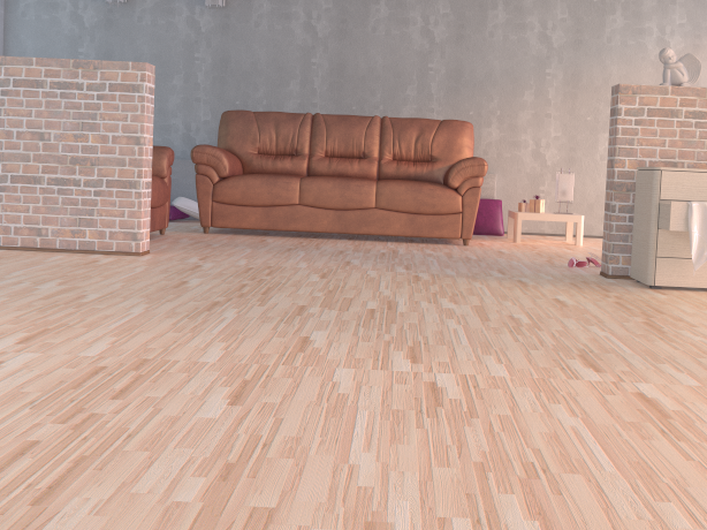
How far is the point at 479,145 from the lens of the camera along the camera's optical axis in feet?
29.9

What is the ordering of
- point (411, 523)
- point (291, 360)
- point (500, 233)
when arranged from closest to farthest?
point (411, 523)
point (291, 360)
point (500, 233)

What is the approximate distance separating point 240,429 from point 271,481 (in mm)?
345

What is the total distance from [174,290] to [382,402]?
202cm

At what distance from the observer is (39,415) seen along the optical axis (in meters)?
2.16

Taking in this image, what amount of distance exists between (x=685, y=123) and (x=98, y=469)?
4.41m

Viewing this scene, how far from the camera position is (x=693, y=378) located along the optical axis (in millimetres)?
2837

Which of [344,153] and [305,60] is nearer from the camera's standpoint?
[344,153]

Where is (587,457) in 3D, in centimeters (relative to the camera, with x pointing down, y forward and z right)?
(38, 200, 46)

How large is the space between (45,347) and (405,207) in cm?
475

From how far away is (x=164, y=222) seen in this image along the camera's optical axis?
7.14m

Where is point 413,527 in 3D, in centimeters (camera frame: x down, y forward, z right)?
(40, 158, 9)

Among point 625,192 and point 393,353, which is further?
point 625,192

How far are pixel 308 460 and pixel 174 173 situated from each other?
7.43m

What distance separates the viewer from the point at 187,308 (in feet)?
12.4

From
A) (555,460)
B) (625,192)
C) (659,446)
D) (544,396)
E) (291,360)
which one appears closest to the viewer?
(555,460)

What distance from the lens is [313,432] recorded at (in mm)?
2106

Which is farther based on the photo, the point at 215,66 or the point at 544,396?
the point at 215,66

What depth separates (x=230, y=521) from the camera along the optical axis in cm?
157

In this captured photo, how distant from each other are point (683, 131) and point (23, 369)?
157 inches

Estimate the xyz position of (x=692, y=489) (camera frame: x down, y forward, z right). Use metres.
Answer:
(0.40, 1.82, 0.61)

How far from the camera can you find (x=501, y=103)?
9071 mm

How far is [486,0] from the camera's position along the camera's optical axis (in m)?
9.00
